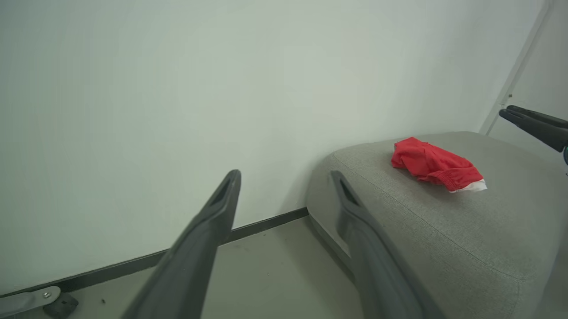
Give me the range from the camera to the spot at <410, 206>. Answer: The camera is 47.9 centimeters from the spot at <410, 206>.
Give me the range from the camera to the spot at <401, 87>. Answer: The camera is 76.1 centimeters from the spot at <401, 87>.
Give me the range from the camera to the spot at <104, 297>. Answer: The camera is 51.7 centimeters from the spot at <104, 297>.
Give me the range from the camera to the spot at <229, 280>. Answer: The camera is 61.1 centimeters from the spot at <229, 280>.
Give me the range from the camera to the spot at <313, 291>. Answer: The camera is 62.2 centimeters from the spot at <313, 291>.
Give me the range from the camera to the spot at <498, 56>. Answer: The camera is 97.8 centimeters from the spot at <498, 56>.
